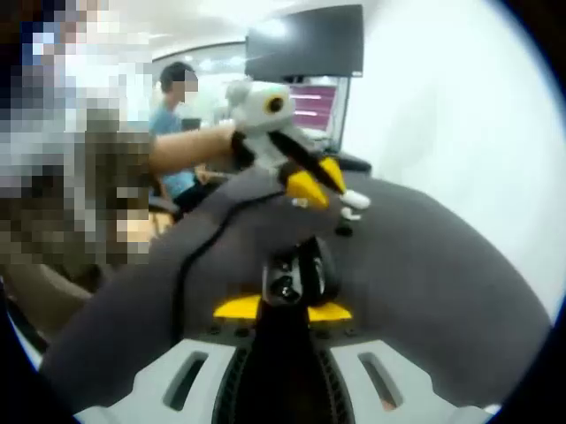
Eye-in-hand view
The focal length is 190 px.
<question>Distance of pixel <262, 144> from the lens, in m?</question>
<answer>0.226 metres</answer>
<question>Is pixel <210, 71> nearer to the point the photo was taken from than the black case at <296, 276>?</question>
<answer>nope</answer>
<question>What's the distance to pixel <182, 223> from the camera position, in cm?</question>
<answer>20.1 centimetres</answer>
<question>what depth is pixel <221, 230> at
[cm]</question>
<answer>20.1 centimetres</answer>
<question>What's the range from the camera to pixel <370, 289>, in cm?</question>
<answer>14.0 centimetres</answer>
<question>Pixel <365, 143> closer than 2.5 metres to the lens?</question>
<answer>yep</answer>
